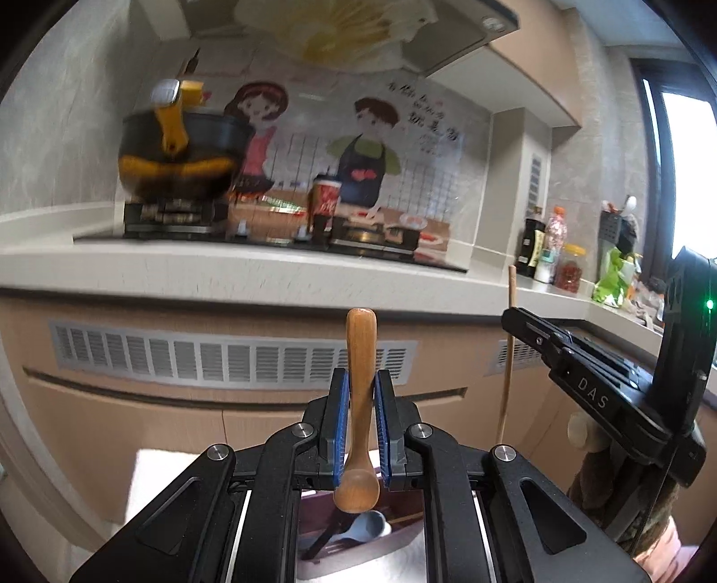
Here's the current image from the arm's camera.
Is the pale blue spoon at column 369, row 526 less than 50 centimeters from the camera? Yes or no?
Yes
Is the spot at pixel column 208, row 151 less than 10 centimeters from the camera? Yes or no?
No
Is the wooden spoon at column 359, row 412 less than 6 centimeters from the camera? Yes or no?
No
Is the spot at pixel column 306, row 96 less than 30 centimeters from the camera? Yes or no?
No
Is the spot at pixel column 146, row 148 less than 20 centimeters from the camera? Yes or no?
No
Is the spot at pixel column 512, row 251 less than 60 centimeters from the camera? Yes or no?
No
